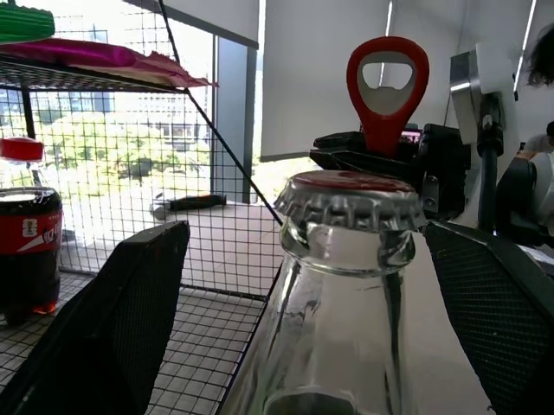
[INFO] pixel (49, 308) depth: 11.9 inches
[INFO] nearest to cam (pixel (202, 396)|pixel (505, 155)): pixel (505, 155)
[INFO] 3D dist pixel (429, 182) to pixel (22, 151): 11.9 inches
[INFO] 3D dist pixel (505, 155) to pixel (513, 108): 0.8 inches
